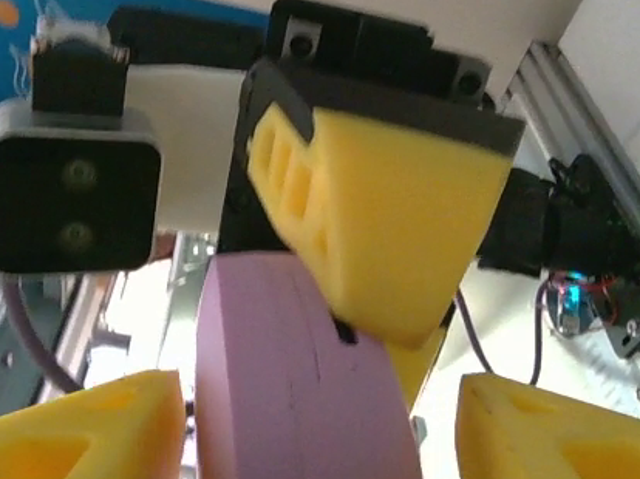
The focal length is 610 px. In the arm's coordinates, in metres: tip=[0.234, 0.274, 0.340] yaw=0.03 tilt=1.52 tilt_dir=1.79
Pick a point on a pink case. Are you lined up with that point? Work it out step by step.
Pink case: pixel (306, 442)
Spot straight below the gripper: (321, 397)
Offset right in the image ≈ 0.015 m (as if seen from straight overhead; perspective puts the point's pixel left of the landing spot)
Offset up in the image ≈ -0.015 m
Image right, in the arm's axes = (cos(yaw), sin(yaw)) = (cos(0.03), sin(0.03)) = (1.000, 0.030)
Image up, in the arm's axes = (-sin(yaw), cos(yaw)) = (-0.030, 1.000)
Move = offset right * image right + offset up * image up = 0.015 * (1.000, 0.030) + (-0.015) * (-0.030, 1.000) = (0.015, -0.015) m
Goal = tip + move = (0.234, 0.274) + (0.015, -0.015) = (0.249, 0.259) m
Distance to move = sqrt(0.015^2 + (-0.015)^2) = 0.021 m
Lined up (within 0.02 m)? 0.021 >= 0.02, so no
